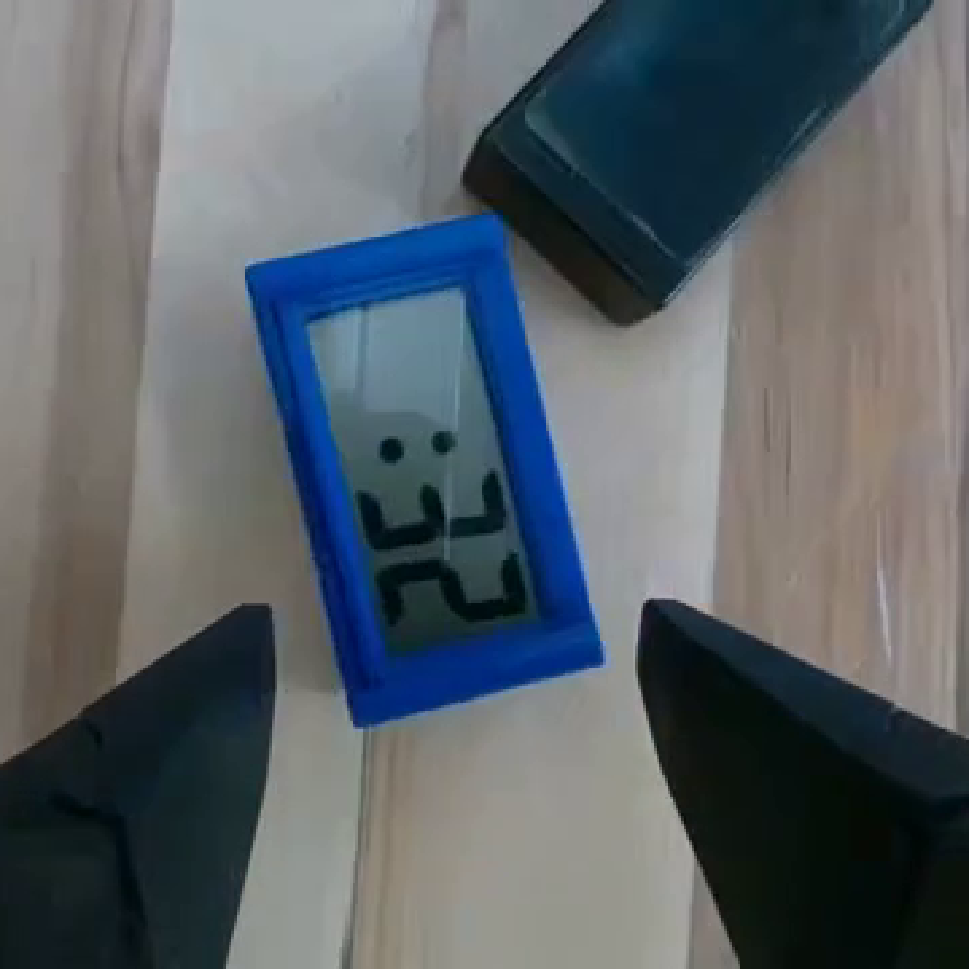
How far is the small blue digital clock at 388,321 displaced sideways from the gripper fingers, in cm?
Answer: Lining my fingers up with the small blue digital clock at 388,321 takes a sideways move of 1.1 cm to the left.
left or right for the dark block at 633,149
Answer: To center on the dark block at 633,149, the arm must translate right.
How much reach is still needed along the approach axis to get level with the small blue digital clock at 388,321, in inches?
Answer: The approach depth from the fingertips to the small blue digital clock at 388,321 is about 0.8 in.
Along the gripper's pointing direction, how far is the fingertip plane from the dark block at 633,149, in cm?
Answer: In the gripper's forward direction, the gap from the tips to the dark block at 633,149 measures 3.1 cm.
